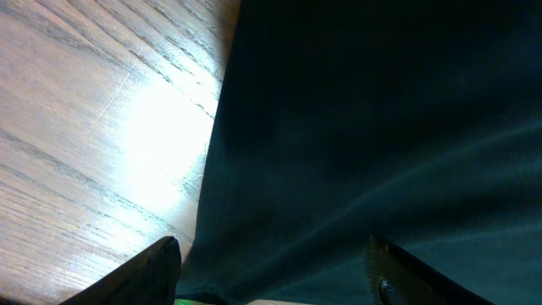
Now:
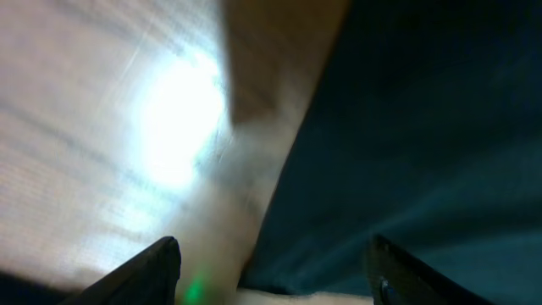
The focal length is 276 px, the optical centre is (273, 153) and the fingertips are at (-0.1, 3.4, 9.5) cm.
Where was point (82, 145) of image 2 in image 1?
[69, 166]
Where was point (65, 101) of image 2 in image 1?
[54, 125]
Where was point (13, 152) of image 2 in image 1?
[0, 173]
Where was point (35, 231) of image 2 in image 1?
[20, 251]
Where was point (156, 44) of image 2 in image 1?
[146, 70]
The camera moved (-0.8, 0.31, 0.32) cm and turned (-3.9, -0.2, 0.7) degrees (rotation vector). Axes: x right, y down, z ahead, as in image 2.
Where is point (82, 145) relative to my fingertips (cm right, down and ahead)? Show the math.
In image 1: (69, 166)
Lens distortion: small, but there's too little parallax to triangulate reliably
Estimated depth ≈ 13.9 cm
Right of the camera = (x - centre x) · depth / focal length = (82 - 273) · 13.9 / 276 = -9.6 cm
Down from the camera = (y - centre y) · depth / focal length = (145 - 153) · 13.9 / 276 = -0.4 cm
From the fingertips = (right, down, depth) - fingertips = (-9.6, -0.4, 13.9) - (-0.1, 3.4, 9.5) = (-9.5, -3.8, 4.4) cm
Between the fingers? no
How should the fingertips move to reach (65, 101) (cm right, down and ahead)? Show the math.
In image 1: (54, 125)
Lens distortion: small, but there's too little parallax to triangulate reliably
Estimated depth ≈ 12.6 cm
Right of the camera = (x - centre x) · depth / focal length = (65 - 273) · 12.6 / 276 = -9.5 cm
Down from the camera = (y - centre y) · depth / focal length = (101 - 153) · 12.6 / 276 = -2.4 cm
From the fingertips = (right, down, depth) - fingertips = (-9.5, -2.4, 12.6) - (-0.1, 3.4, 9.5) = (-9.4, -5.8, 3.1) cm
Between the fingers? no
